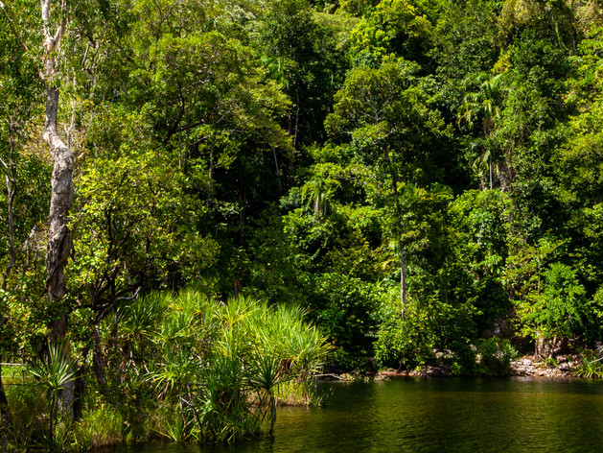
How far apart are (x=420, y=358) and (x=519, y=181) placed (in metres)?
13.5

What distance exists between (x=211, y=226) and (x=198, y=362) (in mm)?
24844

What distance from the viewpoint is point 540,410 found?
24518 mm

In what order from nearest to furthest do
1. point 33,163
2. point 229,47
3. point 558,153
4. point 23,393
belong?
point 23,393
point 33,163
point 229,47
point 558,153

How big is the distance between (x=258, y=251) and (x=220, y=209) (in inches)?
132

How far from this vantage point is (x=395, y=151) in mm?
46582

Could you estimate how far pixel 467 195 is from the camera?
159 feet

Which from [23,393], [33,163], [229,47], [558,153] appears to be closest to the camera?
[23,393]

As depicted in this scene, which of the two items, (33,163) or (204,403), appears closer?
(204,403)

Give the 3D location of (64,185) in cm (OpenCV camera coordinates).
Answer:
(-581, -103, 1779)

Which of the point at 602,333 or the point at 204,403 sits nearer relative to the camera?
the point at 204,403

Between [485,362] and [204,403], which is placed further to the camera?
[485,362]

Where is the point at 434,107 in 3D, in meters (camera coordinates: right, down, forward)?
(10.06, -9.03, 53.52)

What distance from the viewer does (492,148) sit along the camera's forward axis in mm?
49351

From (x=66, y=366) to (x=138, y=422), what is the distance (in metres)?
2.77

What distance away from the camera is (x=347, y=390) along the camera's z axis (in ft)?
107

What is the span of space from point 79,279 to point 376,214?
27826mm

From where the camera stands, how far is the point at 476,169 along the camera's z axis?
50.1 meters

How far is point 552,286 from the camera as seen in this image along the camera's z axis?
138 feet

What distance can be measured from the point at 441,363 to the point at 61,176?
90.0ft

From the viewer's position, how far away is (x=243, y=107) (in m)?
38.4

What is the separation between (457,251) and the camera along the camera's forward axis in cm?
4428

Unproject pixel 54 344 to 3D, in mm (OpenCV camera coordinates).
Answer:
(-5491, 2593, 16218)
